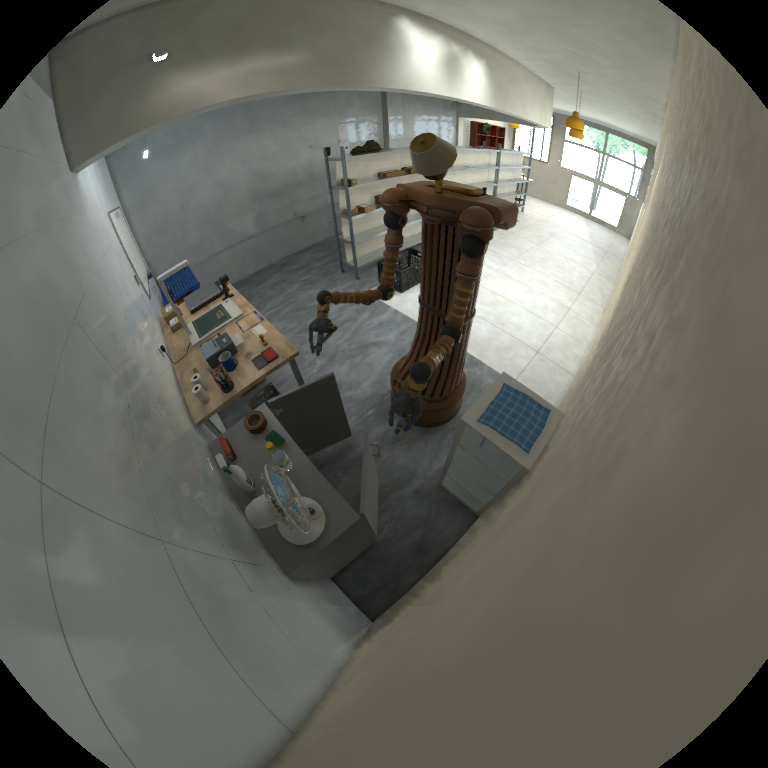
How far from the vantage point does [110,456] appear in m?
0.388

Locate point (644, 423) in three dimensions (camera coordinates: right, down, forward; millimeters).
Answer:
(299, 45, 227)

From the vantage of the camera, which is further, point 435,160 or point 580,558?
point 435,160

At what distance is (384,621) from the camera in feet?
3.154

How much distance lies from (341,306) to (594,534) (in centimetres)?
332.9

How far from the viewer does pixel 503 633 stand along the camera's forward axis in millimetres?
179

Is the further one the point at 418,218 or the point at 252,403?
the point at 418,218

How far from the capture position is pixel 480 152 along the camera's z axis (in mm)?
3861

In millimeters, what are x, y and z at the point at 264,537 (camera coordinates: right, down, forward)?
(-500, 642, 999)

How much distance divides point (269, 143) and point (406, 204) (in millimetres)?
3554

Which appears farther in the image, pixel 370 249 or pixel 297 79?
pixel 370 249

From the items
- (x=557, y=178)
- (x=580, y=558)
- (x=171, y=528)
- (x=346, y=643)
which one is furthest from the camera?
(x=557, y=178)

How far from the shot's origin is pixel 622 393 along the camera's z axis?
0.389 meters

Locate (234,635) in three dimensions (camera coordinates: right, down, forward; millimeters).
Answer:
(-291, 490, 343)

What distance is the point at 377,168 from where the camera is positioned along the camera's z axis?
2923 mm

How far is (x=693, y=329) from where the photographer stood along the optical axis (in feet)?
0.586

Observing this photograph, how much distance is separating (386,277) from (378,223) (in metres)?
2.581

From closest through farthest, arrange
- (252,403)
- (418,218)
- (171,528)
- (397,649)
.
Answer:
(397,649), (171,528), (252,403), (418,218)

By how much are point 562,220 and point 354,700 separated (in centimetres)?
877.2

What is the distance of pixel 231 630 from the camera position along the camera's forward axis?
35.0cm

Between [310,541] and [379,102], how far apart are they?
617.0 centimetres

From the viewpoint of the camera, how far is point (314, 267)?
396.9 cm

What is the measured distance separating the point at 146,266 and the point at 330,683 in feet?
14.169
